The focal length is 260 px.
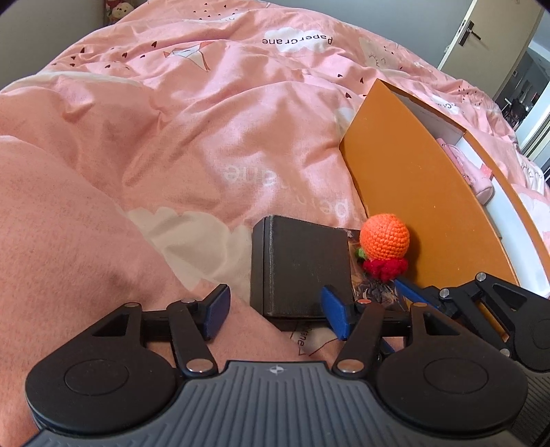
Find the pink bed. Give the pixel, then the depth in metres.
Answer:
(213, 144), 0.235 metres

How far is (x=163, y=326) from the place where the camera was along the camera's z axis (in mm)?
83

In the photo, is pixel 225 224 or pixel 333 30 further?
pixel 333 30

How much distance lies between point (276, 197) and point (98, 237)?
147mm

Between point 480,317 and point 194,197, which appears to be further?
point 194,197

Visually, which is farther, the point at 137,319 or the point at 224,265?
the point at 224,265

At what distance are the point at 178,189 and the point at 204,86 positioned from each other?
196 mm

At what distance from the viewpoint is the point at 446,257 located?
0.162 meters

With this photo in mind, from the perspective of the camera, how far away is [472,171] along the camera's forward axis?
0.919 ft

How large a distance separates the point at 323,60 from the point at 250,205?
460 millimetres

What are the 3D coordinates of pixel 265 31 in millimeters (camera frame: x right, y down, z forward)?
(-25, -475, 482)

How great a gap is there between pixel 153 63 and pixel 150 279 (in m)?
0.389

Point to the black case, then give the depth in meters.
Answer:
(303,268), 0.176 meters

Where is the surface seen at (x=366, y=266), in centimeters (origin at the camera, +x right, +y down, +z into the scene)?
(7.0, 2.9, 18.9)

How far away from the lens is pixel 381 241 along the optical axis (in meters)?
0.179

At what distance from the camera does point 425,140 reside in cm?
18.5

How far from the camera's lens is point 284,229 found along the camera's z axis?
0.182m

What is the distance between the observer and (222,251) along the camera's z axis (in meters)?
0.190

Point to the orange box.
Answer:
(423, 193)

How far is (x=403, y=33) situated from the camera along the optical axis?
1284 millimetres
